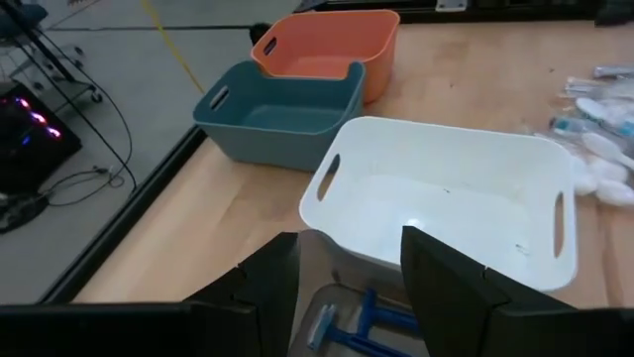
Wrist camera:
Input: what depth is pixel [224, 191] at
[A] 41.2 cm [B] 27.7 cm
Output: [A]
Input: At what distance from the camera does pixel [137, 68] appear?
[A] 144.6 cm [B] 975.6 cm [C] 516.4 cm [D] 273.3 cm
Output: [D]
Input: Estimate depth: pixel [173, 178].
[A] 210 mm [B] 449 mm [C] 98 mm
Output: [B]
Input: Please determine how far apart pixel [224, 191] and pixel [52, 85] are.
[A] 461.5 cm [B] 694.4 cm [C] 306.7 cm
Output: [C]
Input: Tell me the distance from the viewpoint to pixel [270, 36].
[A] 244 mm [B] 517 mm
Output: [B]
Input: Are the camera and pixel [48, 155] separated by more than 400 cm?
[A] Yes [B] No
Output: [B]
